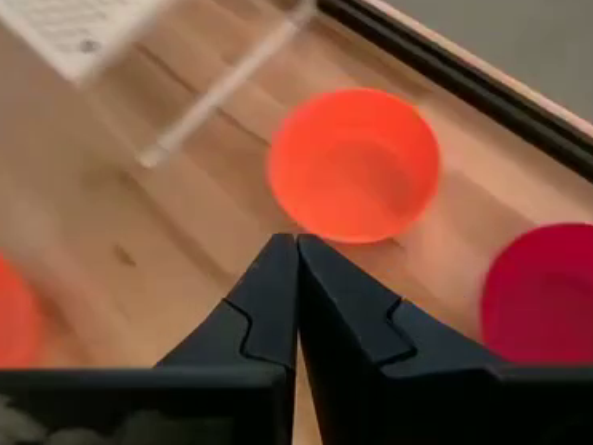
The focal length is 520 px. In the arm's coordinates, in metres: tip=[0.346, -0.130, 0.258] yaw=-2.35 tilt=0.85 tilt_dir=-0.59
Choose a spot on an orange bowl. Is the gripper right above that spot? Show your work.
Orange bowl: at (352, 168)
Spot straight below the gripper: (356, 378)
Gap right in the picture ≈ 0.009 m
Gap up in the picture ≈ 0.153 m
Picture right, in the arm's axes = (cos(yaw), sin(yaw)) = (cos(-2.35), sin(-2.35)) = (-0.703, -0.711)
Picture up, in the arm's axes = (-sin(yaw), cos(yaw)) = (0.711, -0.703)
Move = gap right · picture right + gap up · picture up = 0.009 · (-0.703, -0.711) + 0.153 · (0.711, -0.703) = (0.102, -0.114) m
Goal = tip + move = (0.346, -0.130) + (0.102, -0.114) = (0.448, -0.244) m
Length of the move = √(0.102² + (-0.114)²) = 0.153 m
Lined up (within 0.02 m)? 0.153 ≥ 0.02, so no
